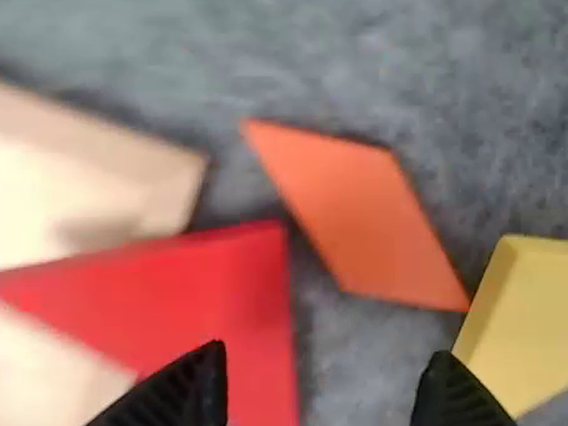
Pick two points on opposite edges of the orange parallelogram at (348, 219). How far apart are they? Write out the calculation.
Real size ≈ 2.8 cm
Edge pixels: (312, 242), (410, 183)
Size in pixels = √((410 − 312)² + (242 − 183)²) = 114 px
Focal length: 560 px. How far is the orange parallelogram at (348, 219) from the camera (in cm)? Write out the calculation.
Depth = focal length × real size / size in pixels = 560 × 2.8 / 114 = 13.8 cm
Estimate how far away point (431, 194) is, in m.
0.149
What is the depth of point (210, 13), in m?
0.135
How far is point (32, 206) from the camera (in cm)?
14.8
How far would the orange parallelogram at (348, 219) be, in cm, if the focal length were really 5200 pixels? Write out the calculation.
Depth = focal length × real size / size in pixels = 5200 × 2.8 / 114 = 127.7 cm
